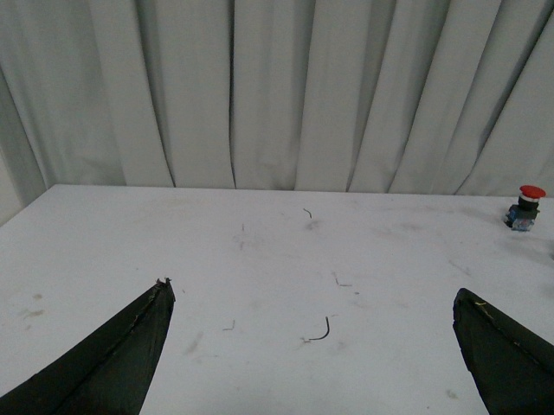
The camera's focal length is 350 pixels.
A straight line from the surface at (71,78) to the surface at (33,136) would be 14 centimeters long.
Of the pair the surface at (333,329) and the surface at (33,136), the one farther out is the surface at (33,136).
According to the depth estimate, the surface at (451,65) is 54 centimeters from the camera.
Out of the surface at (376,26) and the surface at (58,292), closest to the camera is the surface at (58,292).
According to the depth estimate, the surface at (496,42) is 54 centimeters from the camera.
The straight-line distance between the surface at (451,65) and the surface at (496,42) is 8 centimeters.
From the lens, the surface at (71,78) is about 57 centimeters away.
